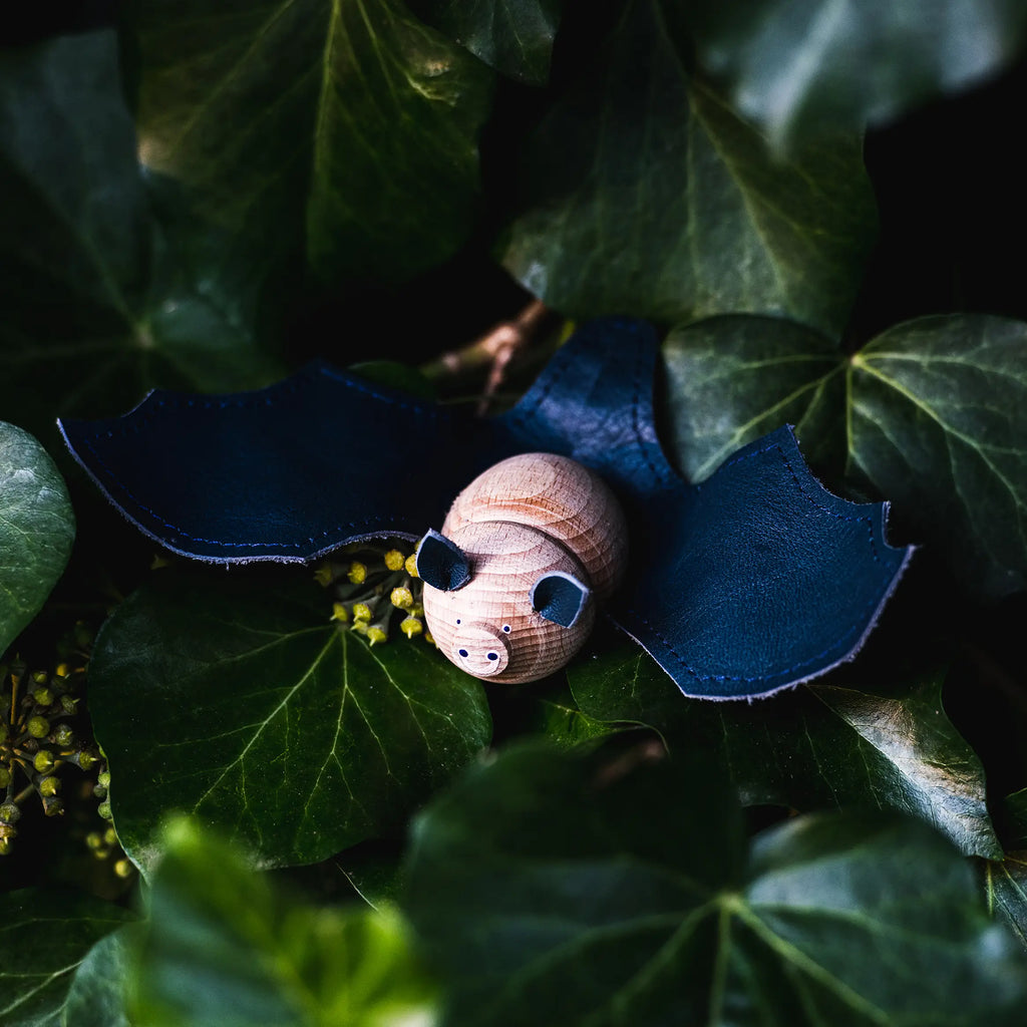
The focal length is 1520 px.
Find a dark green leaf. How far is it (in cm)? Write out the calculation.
Pixel: (811, 741)
Opposite edges: (571, 680), (984, 787)
Apparent size = √((984 - 571)² + (787 - 680)²) = 427 px
True size ≈ 7.6 cm
Depth = focal length · true size / apparent size = 1520 · 7.6 / 427 = 27.1 cm
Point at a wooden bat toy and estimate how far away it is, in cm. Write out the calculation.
Pixel: (523, 516)
Opposite edges: (60, 423), (893, 584)
Apparent size = √((893 - 60)² + (584 - 423)²) = 848 px
True size ≈ 14.9 cm
Depth = focal length · true size / apparent size = 1520 · 14.9 / 848 = 26.7 cm
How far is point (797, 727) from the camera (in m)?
0.27
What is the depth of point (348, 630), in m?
0.28
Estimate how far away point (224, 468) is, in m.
0.27
